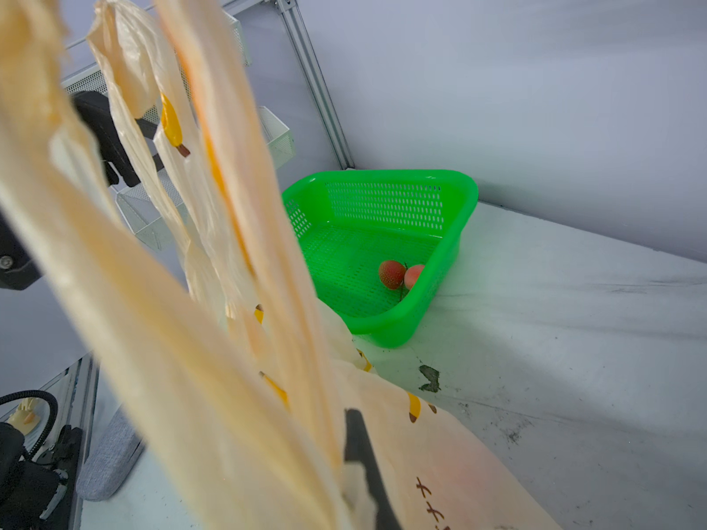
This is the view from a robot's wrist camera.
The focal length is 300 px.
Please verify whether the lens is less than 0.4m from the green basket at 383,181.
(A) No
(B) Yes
(A)

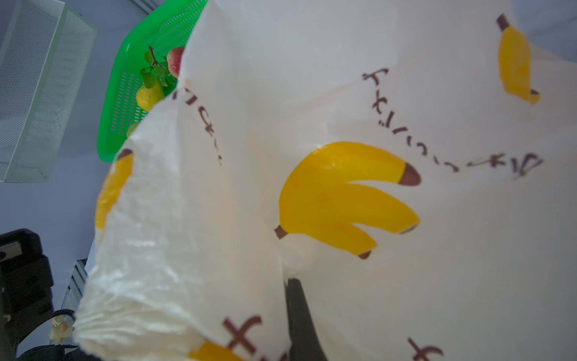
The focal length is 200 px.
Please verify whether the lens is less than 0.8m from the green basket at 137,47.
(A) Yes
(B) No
(A)

